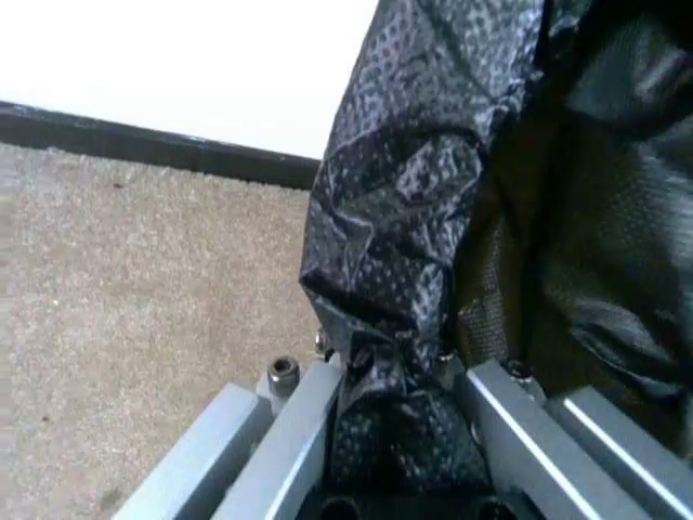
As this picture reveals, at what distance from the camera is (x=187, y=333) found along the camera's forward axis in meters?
0.430

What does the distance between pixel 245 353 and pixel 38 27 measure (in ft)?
1.074

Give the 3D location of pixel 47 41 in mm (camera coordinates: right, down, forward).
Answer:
(-296, -164, 341)

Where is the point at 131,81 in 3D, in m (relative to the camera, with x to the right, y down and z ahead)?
(-0.240, -0.152, 0.386)

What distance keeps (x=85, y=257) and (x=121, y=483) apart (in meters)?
0.204

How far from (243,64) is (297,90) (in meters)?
0.066

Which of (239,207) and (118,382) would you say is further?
(239,207)

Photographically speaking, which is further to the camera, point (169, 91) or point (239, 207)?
point (239, 207)

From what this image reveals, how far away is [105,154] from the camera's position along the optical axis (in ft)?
1.490

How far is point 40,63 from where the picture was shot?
356 millimetres

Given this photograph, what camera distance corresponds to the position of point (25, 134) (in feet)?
1.367

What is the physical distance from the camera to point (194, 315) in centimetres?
44.0

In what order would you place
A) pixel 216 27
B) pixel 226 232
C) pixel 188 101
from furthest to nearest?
pixel 226 232 > pixel 188 101 > pixel 216 27

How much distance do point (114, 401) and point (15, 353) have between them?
10.4 centimetres

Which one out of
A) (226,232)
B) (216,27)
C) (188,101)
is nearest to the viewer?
(216,27)

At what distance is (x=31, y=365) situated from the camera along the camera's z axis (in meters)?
0.364

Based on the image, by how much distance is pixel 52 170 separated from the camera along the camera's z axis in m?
0.431

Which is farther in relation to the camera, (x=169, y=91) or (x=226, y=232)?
(x=226, y=232)

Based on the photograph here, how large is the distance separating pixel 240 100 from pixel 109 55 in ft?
0.444

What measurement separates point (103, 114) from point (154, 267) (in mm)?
148

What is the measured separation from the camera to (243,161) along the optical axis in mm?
494

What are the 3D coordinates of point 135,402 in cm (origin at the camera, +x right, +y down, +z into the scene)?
(-23.5, 11.7, 38.6)

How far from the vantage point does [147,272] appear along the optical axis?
0.436 m
